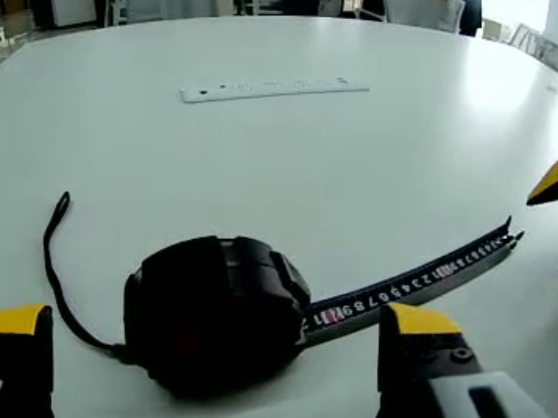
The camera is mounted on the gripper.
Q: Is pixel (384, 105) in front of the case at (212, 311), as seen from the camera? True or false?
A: false
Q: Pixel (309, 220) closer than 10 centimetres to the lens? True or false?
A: false
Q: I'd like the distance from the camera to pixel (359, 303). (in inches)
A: From the viewpoint of this photo, pixel (359, 303) is 8.1 inches away.
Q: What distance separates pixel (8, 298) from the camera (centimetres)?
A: In this image, the depth of pixel (8, 298) is roughly 16.8 centimetres.
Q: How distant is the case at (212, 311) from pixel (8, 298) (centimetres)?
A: The vector from pixel (8, 298) to the case at (212, 311) has a length of 17.2 centimetres.
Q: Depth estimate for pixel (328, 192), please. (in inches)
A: The range from the camera to pixel (328, 192) is 11.7 inches.
